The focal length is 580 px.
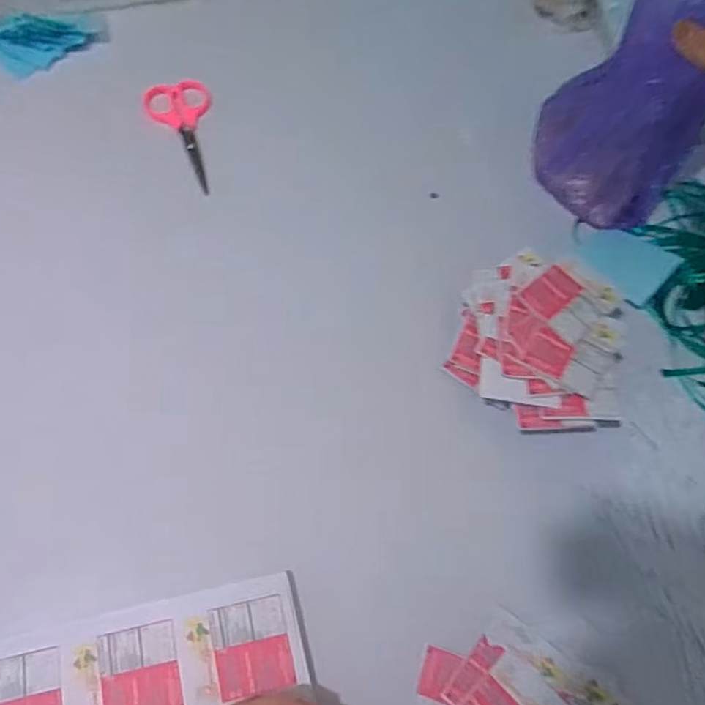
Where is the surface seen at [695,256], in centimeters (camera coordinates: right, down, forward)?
(31.0, -8.3, 57.8)

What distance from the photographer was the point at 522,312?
476mm

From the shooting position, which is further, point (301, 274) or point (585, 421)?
point (301, 274)

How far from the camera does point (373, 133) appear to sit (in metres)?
0.847

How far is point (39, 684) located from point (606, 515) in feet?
1.380

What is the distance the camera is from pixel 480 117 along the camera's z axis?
0.795 m

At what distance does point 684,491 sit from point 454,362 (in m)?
0.200

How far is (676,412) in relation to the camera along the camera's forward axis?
0.498 meters

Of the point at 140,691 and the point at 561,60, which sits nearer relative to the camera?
the point at 140,691

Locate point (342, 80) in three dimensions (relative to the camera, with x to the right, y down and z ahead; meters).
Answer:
(-0.022, -0.365, 0.830)

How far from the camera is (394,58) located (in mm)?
808

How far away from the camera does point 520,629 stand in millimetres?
399

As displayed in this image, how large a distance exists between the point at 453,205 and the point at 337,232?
0.561ft

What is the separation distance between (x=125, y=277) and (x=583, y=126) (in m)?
0.580

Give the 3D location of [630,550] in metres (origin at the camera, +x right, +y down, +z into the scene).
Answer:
(0.202, 0.150, 0.440)

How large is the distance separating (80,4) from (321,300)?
1.540ft

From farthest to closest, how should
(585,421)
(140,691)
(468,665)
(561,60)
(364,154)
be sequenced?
(364,154) → (561,60) → (585,421) → (468,665) → (140,691)

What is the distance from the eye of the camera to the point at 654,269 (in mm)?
557

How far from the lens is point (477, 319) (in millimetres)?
486

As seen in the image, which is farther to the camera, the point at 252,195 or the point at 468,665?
the point at 252,195

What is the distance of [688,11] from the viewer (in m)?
0.513

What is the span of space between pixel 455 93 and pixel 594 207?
12.22 inches

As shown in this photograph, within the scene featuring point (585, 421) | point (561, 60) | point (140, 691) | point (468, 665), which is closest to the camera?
point (140, 691)
